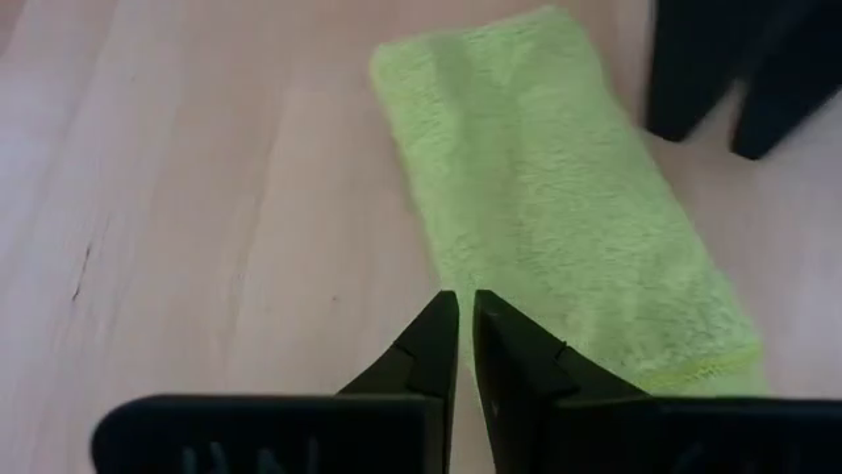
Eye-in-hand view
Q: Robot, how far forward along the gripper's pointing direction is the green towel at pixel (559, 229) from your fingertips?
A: about 3.7 centimetres
